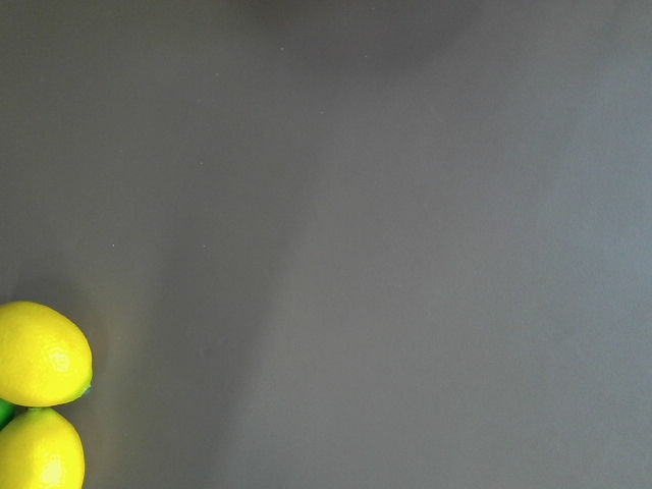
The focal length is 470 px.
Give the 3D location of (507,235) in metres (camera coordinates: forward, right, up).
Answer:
(0.362, 0.139, 0.006)

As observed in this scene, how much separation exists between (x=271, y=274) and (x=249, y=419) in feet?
0.39

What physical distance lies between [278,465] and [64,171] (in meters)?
0.29

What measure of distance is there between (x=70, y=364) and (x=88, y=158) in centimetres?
15.7

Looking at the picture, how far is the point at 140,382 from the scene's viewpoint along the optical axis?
37.7cm

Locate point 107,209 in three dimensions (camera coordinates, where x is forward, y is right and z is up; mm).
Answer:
(371, -173, 27)

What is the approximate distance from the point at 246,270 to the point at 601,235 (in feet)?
0.90

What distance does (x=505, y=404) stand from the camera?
0.37m

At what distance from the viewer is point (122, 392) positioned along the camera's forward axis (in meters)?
0.38

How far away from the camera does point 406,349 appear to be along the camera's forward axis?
1.210ft

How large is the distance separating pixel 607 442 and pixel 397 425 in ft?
0.54

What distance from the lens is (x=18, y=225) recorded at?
37.4cm

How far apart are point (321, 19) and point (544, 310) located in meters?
0.28

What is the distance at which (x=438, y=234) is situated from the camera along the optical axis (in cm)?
36.4

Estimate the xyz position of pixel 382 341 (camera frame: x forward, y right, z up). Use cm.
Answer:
(36.9, 4.3, -7.7)

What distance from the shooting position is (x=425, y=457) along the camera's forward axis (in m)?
0.37

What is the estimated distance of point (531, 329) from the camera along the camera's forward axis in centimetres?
36.5

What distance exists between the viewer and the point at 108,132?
368mm
